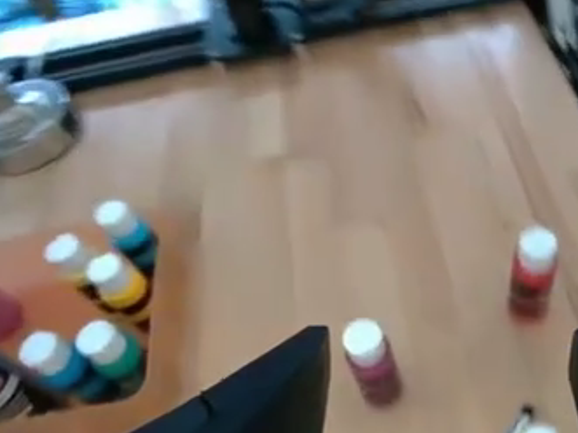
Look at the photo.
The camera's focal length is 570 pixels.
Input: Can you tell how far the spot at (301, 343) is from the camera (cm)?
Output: 9.6 centimetres
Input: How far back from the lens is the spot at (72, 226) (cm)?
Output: 64.2 centimetres
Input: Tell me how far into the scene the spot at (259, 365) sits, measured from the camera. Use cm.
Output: 8.7 centimetres
